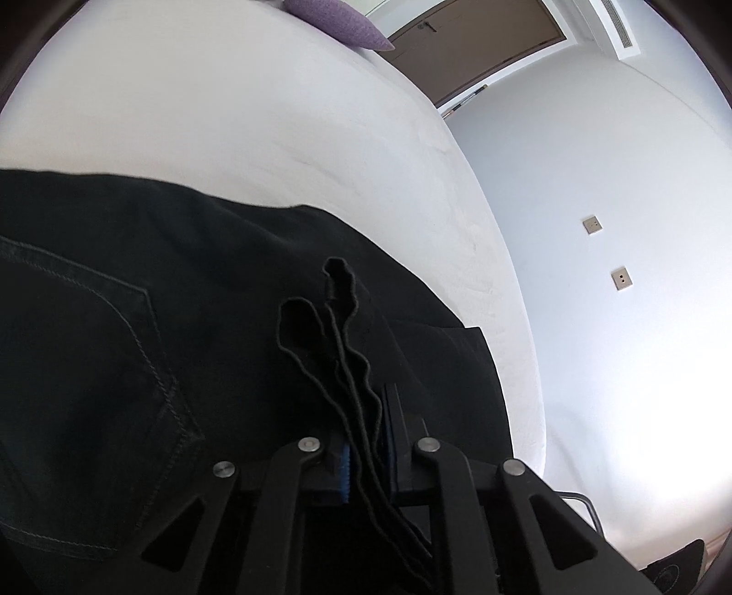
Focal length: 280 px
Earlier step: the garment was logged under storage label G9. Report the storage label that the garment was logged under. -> The garment was logged under storage label G9.
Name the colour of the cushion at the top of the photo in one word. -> Purple
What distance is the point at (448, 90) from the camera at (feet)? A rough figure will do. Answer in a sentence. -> The point at (448, 90) is at a depth of 7 ft.
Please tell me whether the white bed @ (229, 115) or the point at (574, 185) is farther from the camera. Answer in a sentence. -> Between the white bed @ (229, 115) and the point at (574, 185), the object deeper in the scene is the point at (574, 185).
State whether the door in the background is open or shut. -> The door is shut.
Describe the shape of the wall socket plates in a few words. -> Small and square
